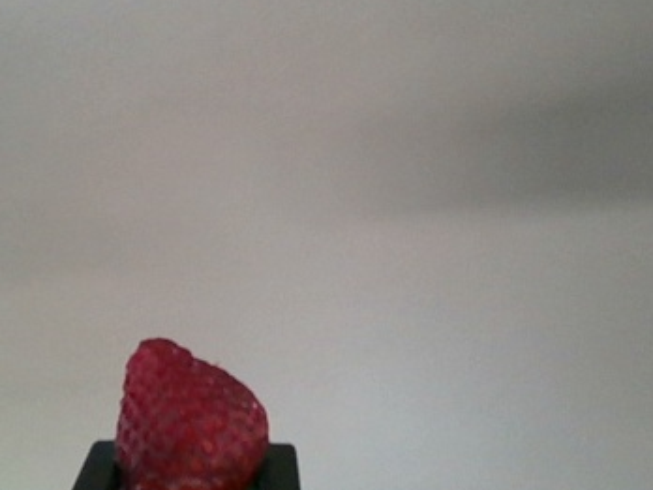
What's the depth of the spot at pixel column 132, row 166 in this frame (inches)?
It's about 13.0 inches away.
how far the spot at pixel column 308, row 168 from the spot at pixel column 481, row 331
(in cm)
It comes to 12.1 centimetres.
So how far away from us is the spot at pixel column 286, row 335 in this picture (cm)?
I'd estimate 38.2 centimetres.
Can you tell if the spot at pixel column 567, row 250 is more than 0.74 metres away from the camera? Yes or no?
No
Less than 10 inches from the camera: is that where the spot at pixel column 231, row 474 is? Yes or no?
Yes
